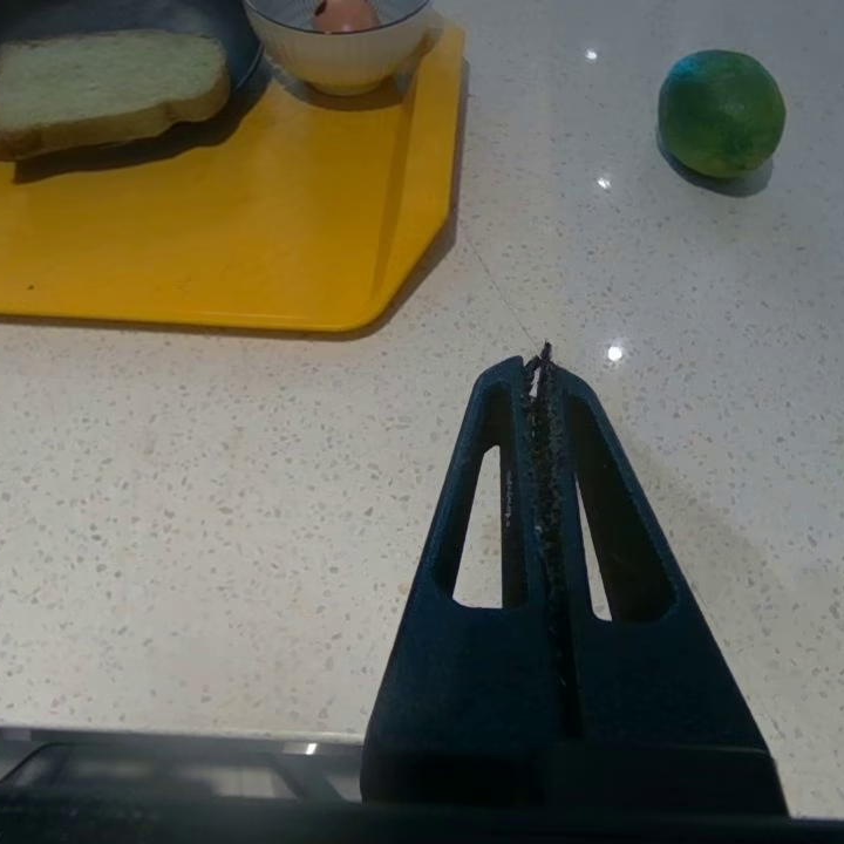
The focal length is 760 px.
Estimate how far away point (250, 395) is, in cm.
36.4
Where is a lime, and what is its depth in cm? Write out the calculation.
Location: (721, 109)
Opposite edges: (721, 50), (721, 178)
Span in pixels = 178 - 50 = 128 px
True span: about 6.8 cm
Depth = focal length * true span / span in pixels = 760 * 6.8 / 128 = 40.4 cm
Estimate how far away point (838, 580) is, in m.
0.323
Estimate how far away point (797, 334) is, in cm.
39.0
